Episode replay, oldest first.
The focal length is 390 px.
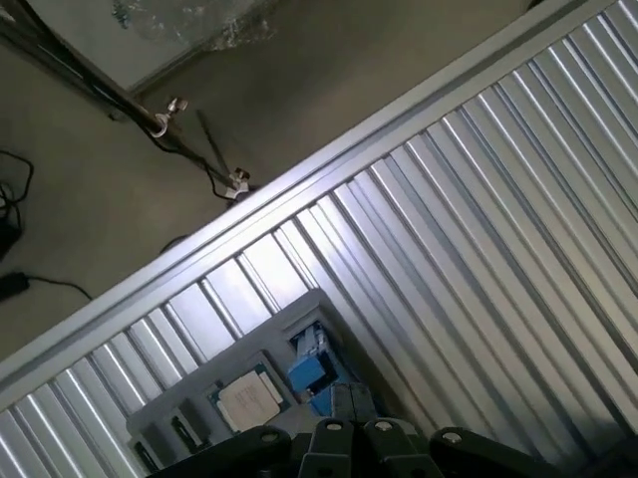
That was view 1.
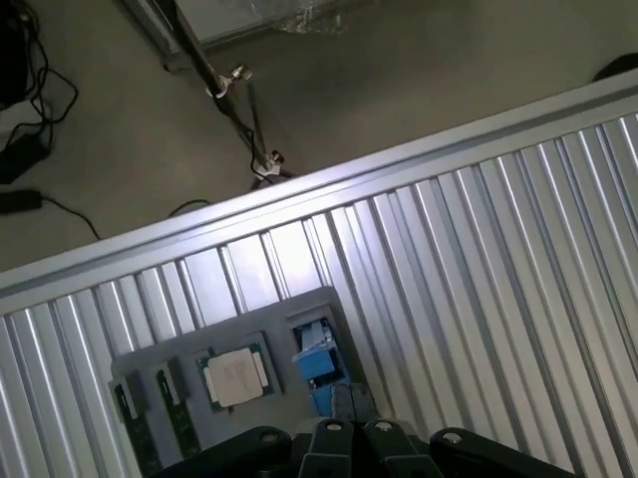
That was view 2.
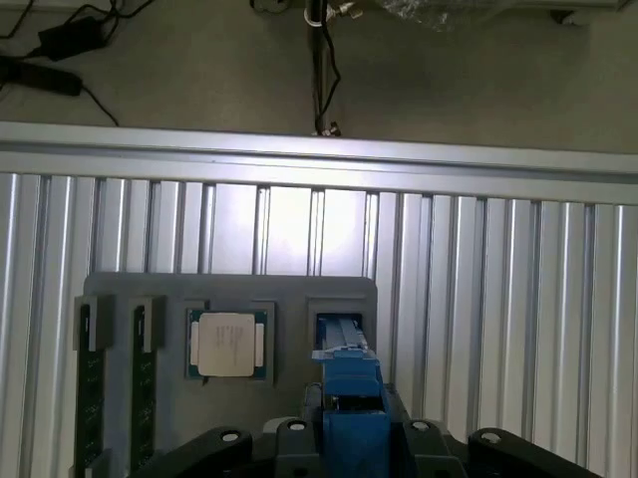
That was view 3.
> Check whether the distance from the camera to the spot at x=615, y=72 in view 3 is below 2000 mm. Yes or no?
yes
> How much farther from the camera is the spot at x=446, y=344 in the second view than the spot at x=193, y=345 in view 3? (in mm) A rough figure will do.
88 mm
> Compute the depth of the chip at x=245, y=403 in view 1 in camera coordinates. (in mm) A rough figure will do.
~320 mm
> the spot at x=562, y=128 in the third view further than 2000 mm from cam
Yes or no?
no
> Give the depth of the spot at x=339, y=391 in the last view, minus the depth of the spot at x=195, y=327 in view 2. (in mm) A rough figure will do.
-217 mm
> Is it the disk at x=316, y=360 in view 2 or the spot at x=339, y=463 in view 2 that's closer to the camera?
the spot at x=339, y=463 in view 2
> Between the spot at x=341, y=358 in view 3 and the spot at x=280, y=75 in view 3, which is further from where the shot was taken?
the spot at x=280, y=75 in view 3
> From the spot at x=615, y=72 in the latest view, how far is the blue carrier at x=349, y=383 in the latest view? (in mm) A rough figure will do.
~1460 mm
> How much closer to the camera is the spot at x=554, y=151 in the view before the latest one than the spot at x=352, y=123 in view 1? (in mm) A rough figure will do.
854 mm
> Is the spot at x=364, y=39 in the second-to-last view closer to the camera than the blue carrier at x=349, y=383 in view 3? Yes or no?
no
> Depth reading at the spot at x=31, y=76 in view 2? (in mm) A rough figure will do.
~1196 mm
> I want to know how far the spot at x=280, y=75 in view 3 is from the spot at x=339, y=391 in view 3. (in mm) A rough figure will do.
~1155 mm
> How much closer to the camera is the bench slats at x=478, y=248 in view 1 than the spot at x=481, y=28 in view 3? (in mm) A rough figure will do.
803 mm
